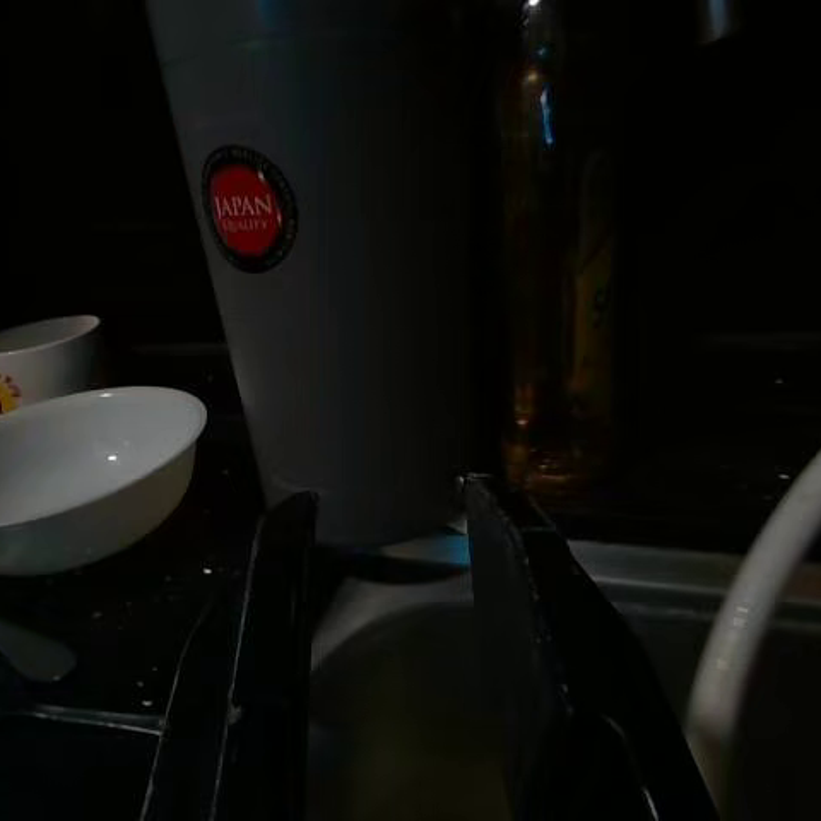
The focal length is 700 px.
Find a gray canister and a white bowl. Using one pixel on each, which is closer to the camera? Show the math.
Gray canister: at (315, 110), depth: about 25.1 cm
White bowl: at (47, 488), depth: about 39.2 cm
Compare the depths: 25.1 < 39.2
Closer to the camera: gray canister
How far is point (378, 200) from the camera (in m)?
0.263
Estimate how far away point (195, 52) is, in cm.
26.2
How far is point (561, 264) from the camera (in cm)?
30.3
